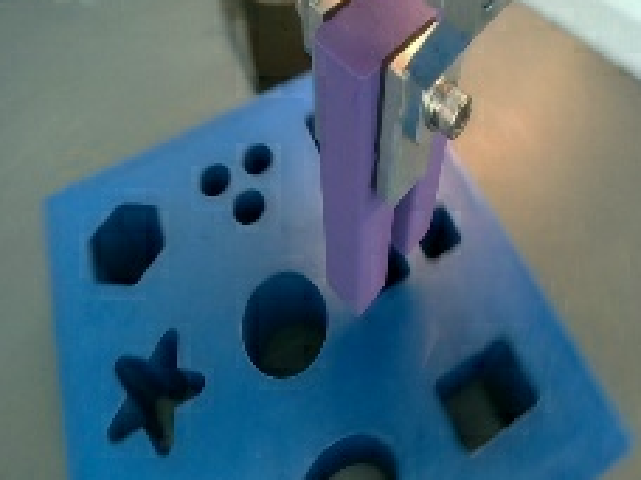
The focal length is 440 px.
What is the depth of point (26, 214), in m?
0.31
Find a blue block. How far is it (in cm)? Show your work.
Location: (186, 273)
Edges: (59, 365), (555, 318)
Span in pixels = sqrt((555 - 59)^2 + (365 - 318)^2) = 498 px
Physical span ≈ 24.4 cm
Distance from the camera = focal length * physical span / span in pixels = 440 * 24.4 / 498 = 21.6 cm
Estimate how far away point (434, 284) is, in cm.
22.7
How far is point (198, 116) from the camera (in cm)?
34.6
